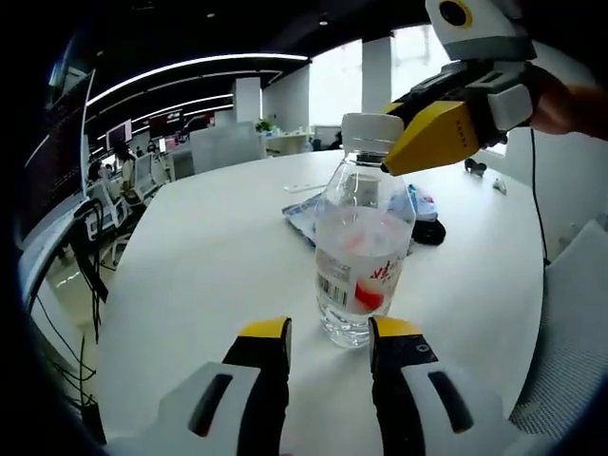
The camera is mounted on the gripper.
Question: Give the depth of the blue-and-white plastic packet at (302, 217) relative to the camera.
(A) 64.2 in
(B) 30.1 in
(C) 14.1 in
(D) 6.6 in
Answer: C

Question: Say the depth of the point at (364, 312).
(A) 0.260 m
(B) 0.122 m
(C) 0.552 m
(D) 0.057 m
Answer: B

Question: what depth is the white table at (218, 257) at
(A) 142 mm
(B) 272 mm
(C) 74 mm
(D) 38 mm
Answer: B

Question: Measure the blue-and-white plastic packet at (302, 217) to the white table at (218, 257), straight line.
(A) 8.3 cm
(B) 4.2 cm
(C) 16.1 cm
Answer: C

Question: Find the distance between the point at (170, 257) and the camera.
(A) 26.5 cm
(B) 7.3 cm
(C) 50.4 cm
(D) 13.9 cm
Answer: A

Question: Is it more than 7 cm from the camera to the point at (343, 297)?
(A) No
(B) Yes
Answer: B

